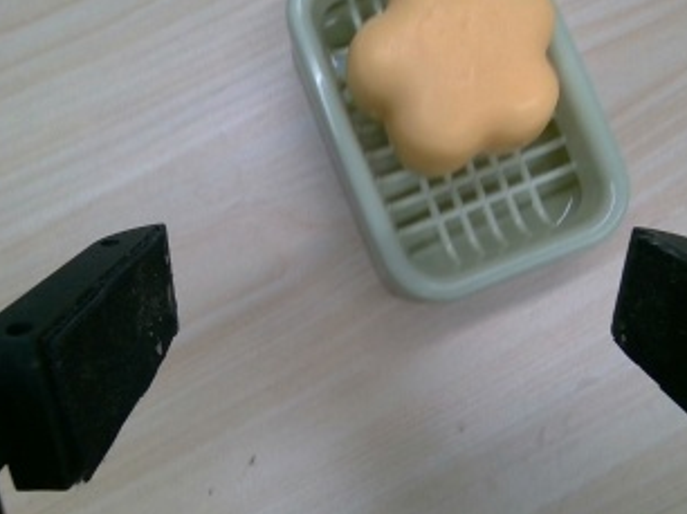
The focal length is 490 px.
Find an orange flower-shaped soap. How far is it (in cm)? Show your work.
Position in the image: (452, 77)
Edge pixels: (349, 77), (555, 77)
Size in pixels = 555 − 349 = 206 px
Physical size ≈ 6.4 cm
Depth = focal length × physical size ÷ size in pixels = 490 × 6.4 ÷ 206 = 15.2 cm
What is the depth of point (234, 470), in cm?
18.1
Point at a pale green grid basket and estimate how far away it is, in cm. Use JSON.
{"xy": [472, 227], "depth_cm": 17.5}
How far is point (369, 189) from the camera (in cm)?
15.6
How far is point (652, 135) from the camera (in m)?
0.189
